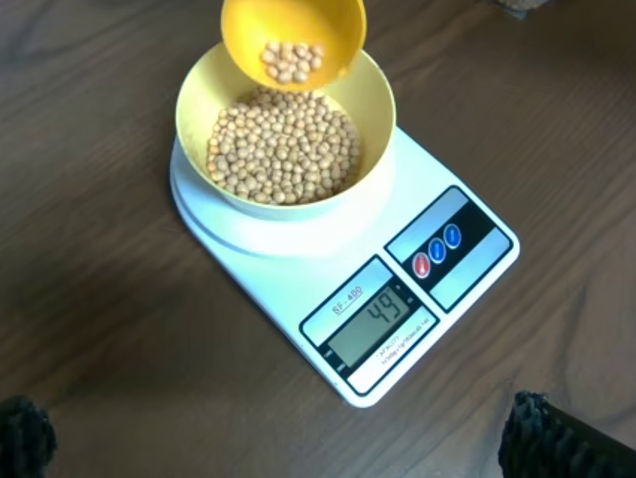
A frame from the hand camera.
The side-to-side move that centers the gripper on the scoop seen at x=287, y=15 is 0.4 centimetres right.
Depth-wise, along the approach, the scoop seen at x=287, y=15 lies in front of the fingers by 17.9 centimetres.
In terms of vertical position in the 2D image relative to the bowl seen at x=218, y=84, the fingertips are further down.
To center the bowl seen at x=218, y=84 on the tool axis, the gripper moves 3.7 centimetres left and 3.8 centimetres up.
